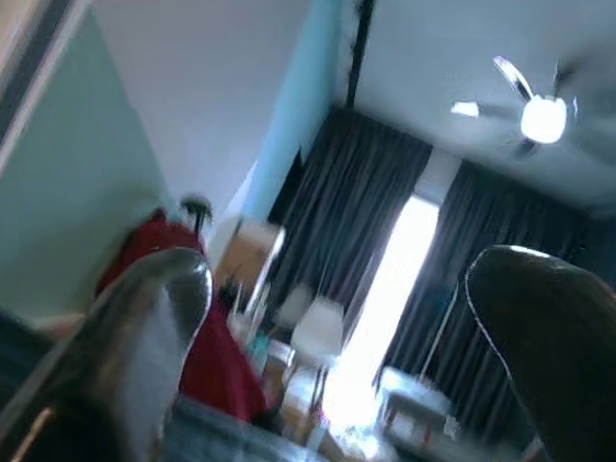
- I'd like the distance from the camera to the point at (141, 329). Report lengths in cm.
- It's roughly 6.9 centimeters from the lens.
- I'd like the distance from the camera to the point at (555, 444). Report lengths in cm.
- It's roughly 7.4 centimeters from the lens.
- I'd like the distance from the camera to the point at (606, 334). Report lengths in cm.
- It's roughly 6.7 centimeters from the lens.
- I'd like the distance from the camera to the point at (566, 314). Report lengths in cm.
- It's roughly 7.4 centimeters from the lens.
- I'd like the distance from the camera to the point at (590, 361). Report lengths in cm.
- It's roughly 6.7 centimeters from the lens.
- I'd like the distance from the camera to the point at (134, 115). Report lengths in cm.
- It's roughly 84.0 centimeters from the lens.
